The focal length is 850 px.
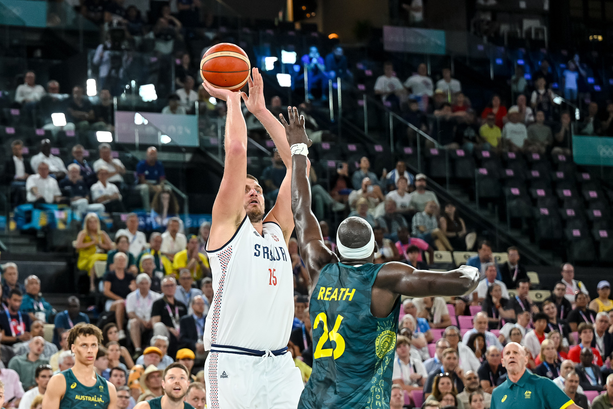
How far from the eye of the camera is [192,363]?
11.1m

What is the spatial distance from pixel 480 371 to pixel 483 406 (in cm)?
114

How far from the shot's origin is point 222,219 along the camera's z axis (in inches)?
215

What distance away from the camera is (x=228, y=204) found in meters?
5.42

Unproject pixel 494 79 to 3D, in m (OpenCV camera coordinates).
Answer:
(5.07, -3.37, 22.91)

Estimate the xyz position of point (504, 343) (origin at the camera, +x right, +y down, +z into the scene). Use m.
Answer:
(3.16, 2.22, 13.58)

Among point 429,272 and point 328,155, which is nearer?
point 429,272

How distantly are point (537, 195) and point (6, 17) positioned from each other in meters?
12.3

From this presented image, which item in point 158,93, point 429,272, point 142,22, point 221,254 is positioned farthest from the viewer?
point 142,22

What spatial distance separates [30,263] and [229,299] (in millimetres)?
9267

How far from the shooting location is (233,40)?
20.9 metres

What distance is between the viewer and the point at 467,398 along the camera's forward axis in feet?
37.6

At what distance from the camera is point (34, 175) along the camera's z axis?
14445 millimetres

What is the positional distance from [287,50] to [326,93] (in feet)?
5.46

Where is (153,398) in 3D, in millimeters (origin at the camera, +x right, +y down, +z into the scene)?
(-1554, 1962, 8625)

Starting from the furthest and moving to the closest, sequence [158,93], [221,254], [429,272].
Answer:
[158,93] → [221,254] → [429,272]

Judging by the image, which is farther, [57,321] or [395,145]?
[395,145]

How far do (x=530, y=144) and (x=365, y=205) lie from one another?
19.7ft

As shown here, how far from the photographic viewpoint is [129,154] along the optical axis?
622 inches

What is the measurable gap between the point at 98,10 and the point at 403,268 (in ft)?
58.1

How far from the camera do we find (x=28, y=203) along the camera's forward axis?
14.3 meters

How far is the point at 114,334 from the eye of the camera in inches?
455

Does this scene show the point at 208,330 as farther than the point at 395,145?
No
